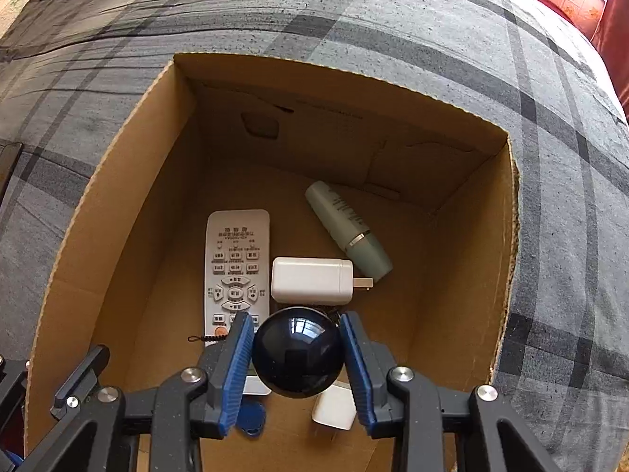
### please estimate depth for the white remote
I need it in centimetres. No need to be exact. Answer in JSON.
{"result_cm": 20}

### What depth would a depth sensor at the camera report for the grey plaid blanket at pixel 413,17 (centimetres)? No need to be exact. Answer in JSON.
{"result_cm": 30}

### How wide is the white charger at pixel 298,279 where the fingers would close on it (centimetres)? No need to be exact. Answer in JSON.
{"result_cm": 3}

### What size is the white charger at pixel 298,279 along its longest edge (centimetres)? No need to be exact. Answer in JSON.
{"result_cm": 7}

